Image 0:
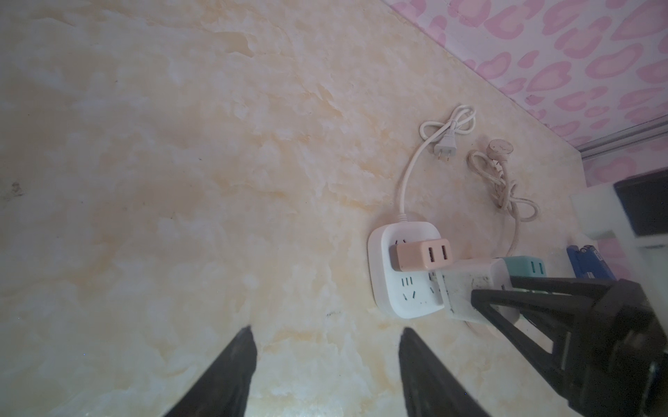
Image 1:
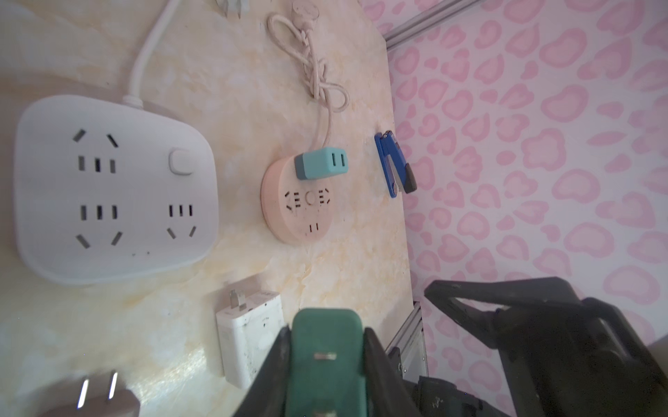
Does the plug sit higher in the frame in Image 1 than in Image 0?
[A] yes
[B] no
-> A
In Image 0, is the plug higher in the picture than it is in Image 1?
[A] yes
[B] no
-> B
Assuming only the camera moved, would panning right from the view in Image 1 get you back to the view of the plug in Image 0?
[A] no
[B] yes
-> A
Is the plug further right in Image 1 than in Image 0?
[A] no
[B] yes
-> A
